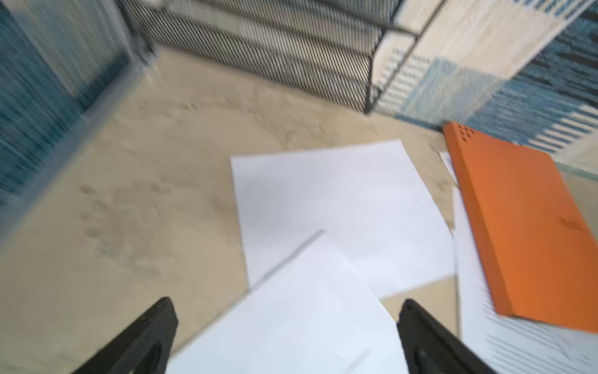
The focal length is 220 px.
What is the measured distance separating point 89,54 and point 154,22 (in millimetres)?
115

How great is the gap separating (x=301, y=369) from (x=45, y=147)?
1.307 feet

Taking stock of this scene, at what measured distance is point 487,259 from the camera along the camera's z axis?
0.33m

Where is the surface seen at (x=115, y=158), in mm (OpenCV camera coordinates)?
(-232, -33, 276)

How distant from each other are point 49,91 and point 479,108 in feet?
2.25

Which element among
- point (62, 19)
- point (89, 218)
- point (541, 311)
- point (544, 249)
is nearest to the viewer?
point (89, 218)

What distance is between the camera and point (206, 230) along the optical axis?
0.26 meters

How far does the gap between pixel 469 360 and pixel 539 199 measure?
523 millimetres

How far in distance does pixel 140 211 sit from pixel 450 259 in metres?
0.41

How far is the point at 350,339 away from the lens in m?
0.25

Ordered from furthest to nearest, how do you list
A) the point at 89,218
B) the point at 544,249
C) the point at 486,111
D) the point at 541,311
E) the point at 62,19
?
the point at 486,111 → the point at 544,249 → the point at 541,311 → the point at 62,19 → the point at 89,218

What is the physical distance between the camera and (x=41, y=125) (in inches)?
10.99

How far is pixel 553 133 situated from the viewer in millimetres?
451

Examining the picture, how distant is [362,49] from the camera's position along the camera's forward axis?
38.2 centimetres

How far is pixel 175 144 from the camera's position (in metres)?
0.30

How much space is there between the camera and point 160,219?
257mm

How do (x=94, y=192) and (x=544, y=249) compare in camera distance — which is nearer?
(x=94, y=192)

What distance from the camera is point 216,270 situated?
0.812 feet

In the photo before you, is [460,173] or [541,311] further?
[460,173]

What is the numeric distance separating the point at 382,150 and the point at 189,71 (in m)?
0.35

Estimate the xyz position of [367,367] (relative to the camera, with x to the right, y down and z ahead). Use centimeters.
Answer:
(7.1, 17.5, 23.9)

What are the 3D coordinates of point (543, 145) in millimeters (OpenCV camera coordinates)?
(500, -79, 474)

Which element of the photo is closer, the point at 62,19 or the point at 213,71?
the point at 62,19
